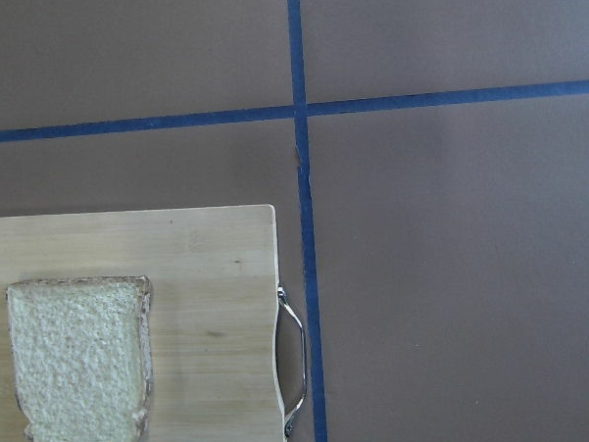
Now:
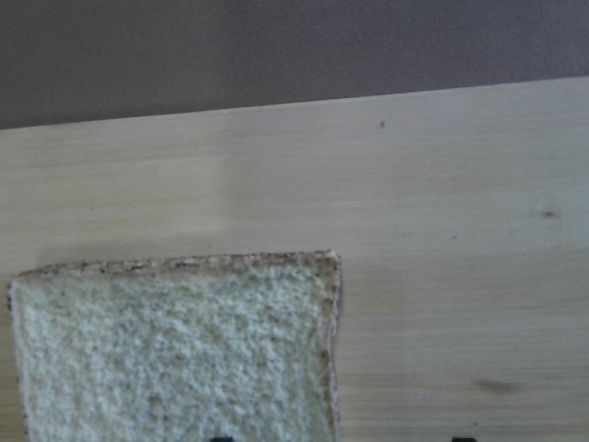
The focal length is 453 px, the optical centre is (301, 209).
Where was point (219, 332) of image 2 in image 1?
[96, 309]
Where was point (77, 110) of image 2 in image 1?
[40, 207]
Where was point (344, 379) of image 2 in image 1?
[153, 331]
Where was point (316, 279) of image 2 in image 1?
[136, 288]
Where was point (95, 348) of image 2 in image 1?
[43, 316]
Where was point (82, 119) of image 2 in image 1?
[42, 211]
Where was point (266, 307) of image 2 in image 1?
[115, 299]
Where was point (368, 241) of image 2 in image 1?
[164, 272]
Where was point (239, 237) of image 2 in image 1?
[109, 269]
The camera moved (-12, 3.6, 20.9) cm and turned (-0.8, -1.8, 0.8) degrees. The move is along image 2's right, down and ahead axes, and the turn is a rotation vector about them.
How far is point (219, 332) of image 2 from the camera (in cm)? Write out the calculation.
In image 1: (96, 309)
Lens distortion: small
Without the rotation = (96, 309) rotated by (0.8, 1.8, -0.8) degrees = (115, 304)
Disparity in x = 115 - 219 = -104 px
Pixels from centre = 115 - 301 = -186 px
Depth = (focal length * move right - pixels from centre * move ahead) / disparity = (453 * (-12) - (-186) * 20.9) / (-104) = (-5436 - (-3887.4)) / (-104) = -1548.6 / (-104) = 14.9 cm
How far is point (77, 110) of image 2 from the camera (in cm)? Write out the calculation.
In image 1: (40, 207)
Lens distortion: small
Without the rotation = (40, 207) rotated by (0.8, 1.8, -0.8) degrees = (59, 204)
Disparity in y = 204 - 110 = 94 px
Pixels from centre = 204 - 209 = -5 px
Depth = (focal length * move down - pixels from centre * move ahead) / disparity = (453 * 3.6 - (-5) * 20.9) / 94 = (1630.8 - (-104.5)) / 94 = 1735.3 / 94 = 18.5 cm
